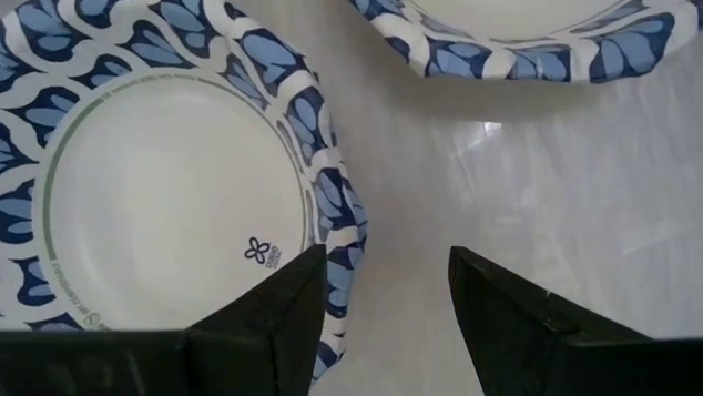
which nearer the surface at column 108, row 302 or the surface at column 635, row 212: the surface at column 635, row 212
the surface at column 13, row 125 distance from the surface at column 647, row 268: 26 centimeters
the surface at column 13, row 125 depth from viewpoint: 15 centimeters
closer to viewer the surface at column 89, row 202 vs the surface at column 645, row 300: the surface at column 645, row 300
